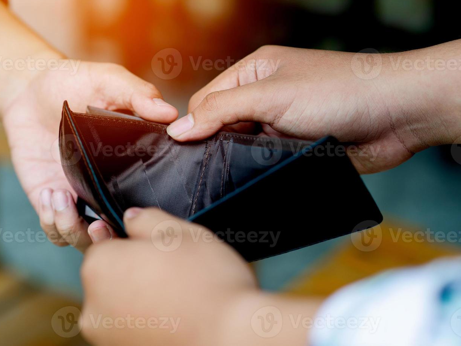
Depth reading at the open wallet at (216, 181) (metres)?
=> 0.299
